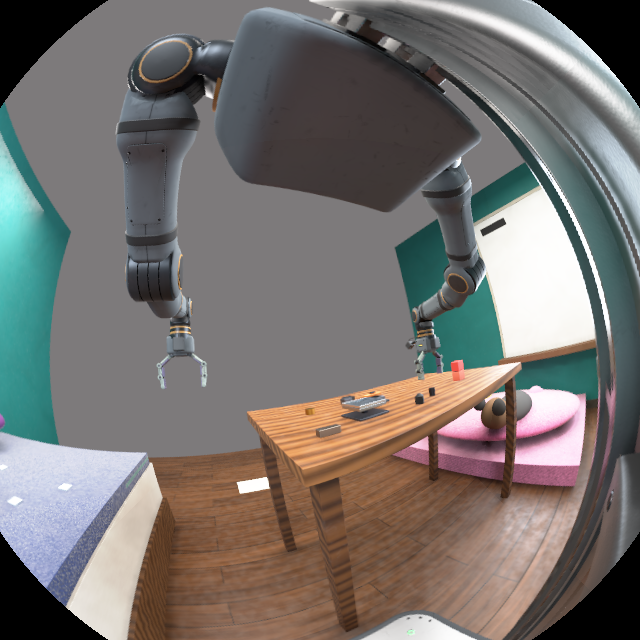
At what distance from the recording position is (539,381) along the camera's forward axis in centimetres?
159.5

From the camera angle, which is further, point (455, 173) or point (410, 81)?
point (455, 173)

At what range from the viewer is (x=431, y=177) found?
0.20m

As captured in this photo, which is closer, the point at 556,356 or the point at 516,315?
the point at 556,356

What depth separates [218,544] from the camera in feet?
2.44

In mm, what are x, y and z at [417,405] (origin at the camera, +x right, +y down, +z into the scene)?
(310, 271, 656)

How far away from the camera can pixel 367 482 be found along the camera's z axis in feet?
4.72

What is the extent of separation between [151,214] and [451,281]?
23.21 inches

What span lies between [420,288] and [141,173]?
347.1 centimetres

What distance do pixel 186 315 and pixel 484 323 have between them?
288.7 cm

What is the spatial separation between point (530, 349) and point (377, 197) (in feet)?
8.73

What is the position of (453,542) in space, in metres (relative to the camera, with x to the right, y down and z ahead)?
(0.623, 1.039, 0.584)

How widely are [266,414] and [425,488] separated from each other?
4.059ft

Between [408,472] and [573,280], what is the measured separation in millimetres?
2372

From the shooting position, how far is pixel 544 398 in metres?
1.20

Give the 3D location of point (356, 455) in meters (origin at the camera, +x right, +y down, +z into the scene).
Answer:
(0.069, 0.256, 0.382)

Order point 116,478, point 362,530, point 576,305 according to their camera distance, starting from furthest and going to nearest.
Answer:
1. point 576,305
2. point 362,530
3. point 116,478

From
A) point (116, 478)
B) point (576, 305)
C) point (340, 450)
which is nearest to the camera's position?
point (340, 450)

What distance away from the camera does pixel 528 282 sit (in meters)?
1.72

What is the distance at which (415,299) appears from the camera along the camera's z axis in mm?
3288

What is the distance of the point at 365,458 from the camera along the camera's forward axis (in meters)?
0.39

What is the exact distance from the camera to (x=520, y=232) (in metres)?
1.72

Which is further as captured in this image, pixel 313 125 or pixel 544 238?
pixel 544 238
